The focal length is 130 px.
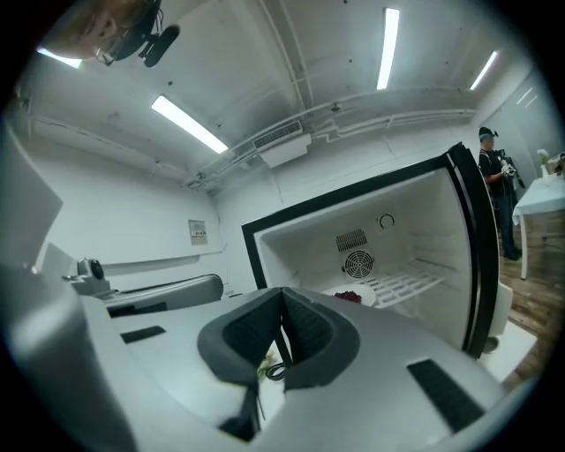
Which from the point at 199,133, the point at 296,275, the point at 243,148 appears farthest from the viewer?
the point at 243,148

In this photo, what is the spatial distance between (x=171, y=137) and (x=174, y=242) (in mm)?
1742

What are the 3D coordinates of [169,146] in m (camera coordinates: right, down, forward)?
(-1.906, -1.313, 1.659)

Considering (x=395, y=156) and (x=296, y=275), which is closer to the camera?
(x=296, y=275)

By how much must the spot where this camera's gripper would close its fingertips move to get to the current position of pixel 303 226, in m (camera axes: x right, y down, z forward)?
(0.046, -0.049, 0.141)

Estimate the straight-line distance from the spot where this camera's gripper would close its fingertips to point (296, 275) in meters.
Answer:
0.259

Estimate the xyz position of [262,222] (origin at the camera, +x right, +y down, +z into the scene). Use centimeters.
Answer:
(-3.4, -0.4, 22.4)

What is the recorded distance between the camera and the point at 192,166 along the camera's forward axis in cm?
223.1

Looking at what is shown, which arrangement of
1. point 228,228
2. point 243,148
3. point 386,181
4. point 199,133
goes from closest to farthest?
point 386,181
point 199,133
point 243,148
point 228,228

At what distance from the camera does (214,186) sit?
2.987 m

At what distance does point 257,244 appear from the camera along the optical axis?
226 mm

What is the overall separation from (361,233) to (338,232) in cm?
6.6

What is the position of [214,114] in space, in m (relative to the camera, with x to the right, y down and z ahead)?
(-1.043, -1.700, 1.573)

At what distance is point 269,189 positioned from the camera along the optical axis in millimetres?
2750

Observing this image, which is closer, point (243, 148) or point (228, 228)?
point (243, 148)

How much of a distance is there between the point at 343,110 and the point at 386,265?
9.173ft

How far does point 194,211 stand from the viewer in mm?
2512

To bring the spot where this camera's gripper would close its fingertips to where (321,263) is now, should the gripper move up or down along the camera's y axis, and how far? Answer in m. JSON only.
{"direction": "down", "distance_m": 0.063}

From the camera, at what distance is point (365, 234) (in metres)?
0.342

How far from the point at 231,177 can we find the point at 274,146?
1.426 m

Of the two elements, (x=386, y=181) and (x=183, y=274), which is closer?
(x=386, y=181)

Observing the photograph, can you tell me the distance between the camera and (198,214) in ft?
8.462

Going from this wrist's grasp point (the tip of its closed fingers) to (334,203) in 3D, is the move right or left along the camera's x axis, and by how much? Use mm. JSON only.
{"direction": "right", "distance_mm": 83}

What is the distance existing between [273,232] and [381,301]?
241 mm

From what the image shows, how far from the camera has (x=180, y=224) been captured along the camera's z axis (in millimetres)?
2120

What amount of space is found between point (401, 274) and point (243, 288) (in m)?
3.052

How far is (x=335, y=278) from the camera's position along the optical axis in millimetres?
358
